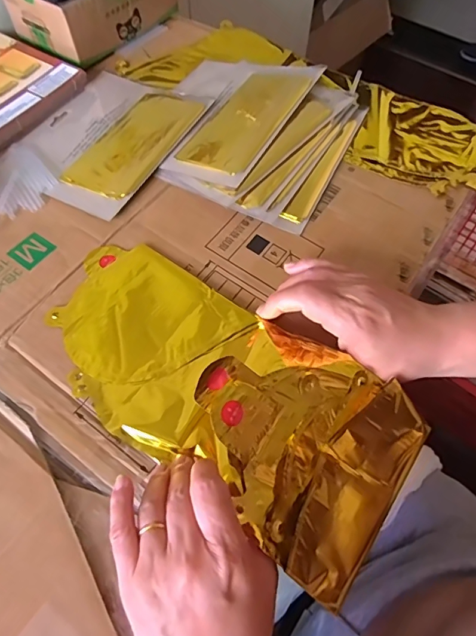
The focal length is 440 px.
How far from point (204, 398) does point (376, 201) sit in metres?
0.278

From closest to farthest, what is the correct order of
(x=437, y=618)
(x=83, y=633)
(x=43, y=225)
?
(x=83, y=633) < (x=437, y=618) < (x=43, y=225)

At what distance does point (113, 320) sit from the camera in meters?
0.357

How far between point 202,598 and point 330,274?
22.6cm

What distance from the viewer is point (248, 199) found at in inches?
15.87

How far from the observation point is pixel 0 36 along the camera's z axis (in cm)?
54.5

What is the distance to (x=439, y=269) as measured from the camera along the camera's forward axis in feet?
2.624

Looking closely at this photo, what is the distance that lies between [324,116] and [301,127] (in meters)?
0.031

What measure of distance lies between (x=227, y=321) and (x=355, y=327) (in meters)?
0.107

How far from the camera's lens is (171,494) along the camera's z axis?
26.4 centimetres

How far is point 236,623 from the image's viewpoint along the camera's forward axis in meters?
0.223

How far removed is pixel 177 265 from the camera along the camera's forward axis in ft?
1.264

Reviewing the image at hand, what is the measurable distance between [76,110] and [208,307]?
0.317 metres

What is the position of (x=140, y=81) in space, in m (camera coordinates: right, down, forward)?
(-0.118, -0.286, 0.520)

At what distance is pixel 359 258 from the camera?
40.3 cm

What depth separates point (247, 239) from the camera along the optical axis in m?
0.406

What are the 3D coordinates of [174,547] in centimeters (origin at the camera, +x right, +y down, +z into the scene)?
(-3.5, 12.3, 23.5)

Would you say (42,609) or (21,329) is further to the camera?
(21,329)

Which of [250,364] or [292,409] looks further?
[250,364]

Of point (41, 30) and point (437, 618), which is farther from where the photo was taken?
point (41, 30)

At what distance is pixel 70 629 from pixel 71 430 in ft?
0.397

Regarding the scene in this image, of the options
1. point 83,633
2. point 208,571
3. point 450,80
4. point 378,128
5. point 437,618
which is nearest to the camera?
point 208,571

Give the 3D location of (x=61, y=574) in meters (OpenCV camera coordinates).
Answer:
(-0.112, 0.162, 0.273)
